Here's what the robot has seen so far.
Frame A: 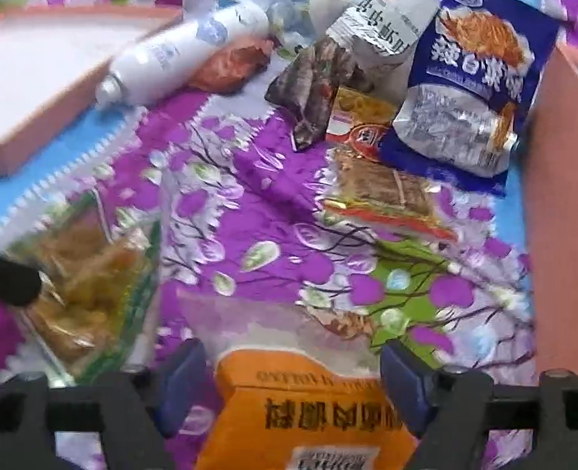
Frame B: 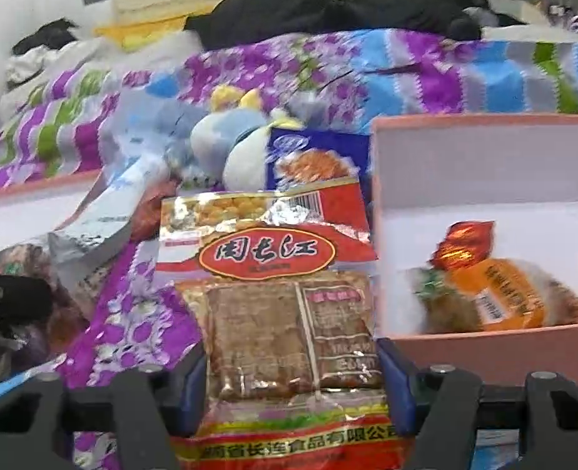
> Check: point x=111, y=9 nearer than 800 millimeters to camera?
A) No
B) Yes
A)
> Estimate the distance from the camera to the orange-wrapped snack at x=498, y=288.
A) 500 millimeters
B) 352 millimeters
B)
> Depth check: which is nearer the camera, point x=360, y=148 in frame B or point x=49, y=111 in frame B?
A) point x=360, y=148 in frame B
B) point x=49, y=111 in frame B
A)
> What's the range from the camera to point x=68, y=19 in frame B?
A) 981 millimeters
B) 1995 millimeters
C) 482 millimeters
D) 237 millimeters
B)
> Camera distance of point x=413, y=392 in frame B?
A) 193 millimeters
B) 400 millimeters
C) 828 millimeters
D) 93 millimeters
D)
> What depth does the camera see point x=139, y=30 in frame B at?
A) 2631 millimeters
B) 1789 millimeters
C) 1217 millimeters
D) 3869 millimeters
B)
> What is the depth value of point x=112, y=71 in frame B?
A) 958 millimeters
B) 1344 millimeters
A)
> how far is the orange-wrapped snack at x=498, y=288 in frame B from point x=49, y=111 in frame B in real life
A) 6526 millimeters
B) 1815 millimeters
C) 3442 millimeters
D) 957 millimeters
D)
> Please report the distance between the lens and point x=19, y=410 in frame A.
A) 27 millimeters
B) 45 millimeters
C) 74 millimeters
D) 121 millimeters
C)
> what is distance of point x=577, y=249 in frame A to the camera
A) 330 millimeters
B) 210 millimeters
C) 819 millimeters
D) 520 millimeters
B)
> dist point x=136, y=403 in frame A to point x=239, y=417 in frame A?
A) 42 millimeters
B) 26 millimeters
A)
